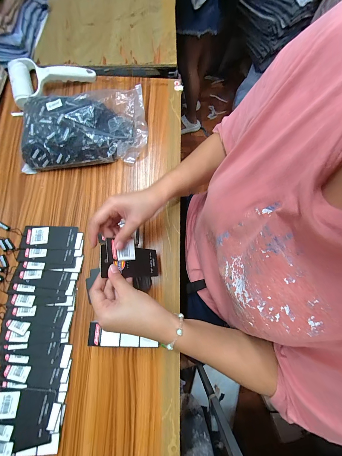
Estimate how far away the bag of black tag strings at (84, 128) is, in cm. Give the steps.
Endpoints: (21, 135), (146, 123)
Actual size ~ 27.3 cm
Size in the image = sqrt((146 - 21)**2 + (135 - 123)**2) = 126 px
Focal length ~ 190 px
Depth = focal length * actual size / size in the image = 190 * 27.3 / 126 = 41.2 cm
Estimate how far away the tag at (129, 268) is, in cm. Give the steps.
Endpoints: (100, 261), (158, 262)
Actual size ~ 9.5 cm
Size in the image = sqrt((158 - 100)**2 + (262 - 261)**2) = 58 px
Depth = focal length * actual size / size in the image = 190 * 9.5 / 58 = 31.1 cm
